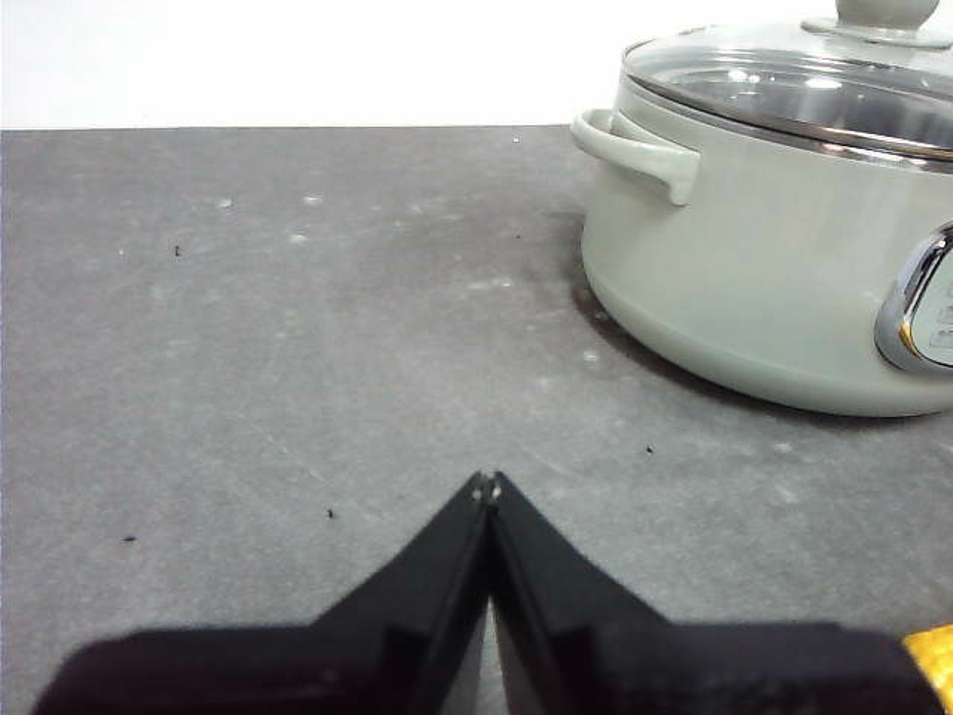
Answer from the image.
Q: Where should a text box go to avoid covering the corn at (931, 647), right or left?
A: Left
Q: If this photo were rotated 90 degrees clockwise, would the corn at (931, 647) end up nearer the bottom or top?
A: Bottom
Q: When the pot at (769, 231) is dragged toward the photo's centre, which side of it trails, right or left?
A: Right
